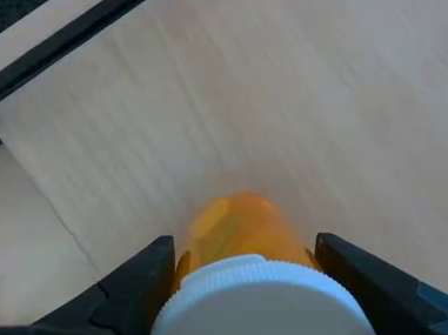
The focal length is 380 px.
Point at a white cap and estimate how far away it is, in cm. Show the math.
Location: (263, 332)
Opposite edges: (154, 324), (369, 324)
Size in the image = 369 - 154 = 215 px
Real size ≈ 3.7 cm
Distance from the camera = focal length · real size / size in the image = 380 · 3.7 / 215 = 6.5 cm
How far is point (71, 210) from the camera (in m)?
0.144
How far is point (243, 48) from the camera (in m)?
0.150
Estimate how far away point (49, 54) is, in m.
0.160
